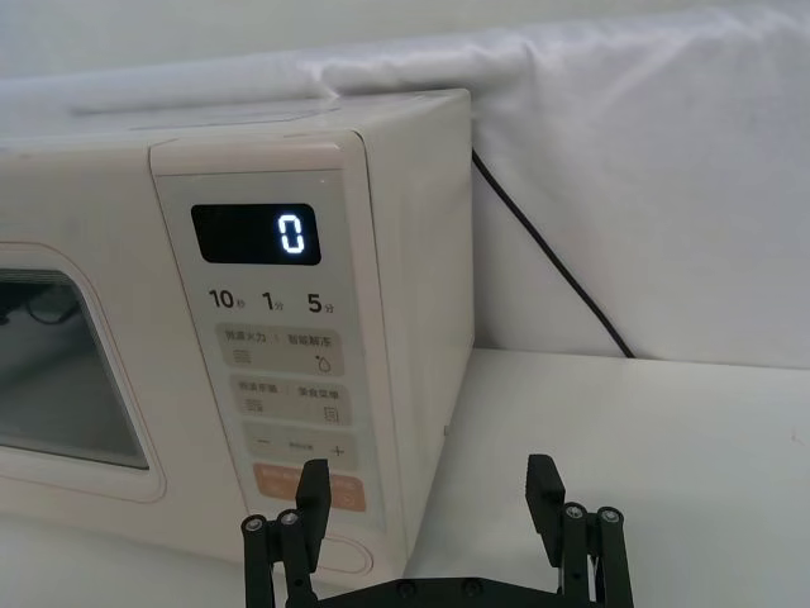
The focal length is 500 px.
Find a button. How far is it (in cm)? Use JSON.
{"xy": [257, 347], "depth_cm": 21.3}
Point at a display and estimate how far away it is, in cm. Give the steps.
Pixel: (234, 233)
Edges: (256, 204), (256, 264)
Span in pixels = 264 − 204 = 60 px
Physical span ≈ 2.3 cm
Depth = focal length × physical span / span in pixels = 500 × 2.3 / 60 = 19.2 cm
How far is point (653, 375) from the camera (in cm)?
45.6
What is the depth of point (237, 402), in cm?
23.0
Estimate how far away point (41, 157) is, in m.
0.201
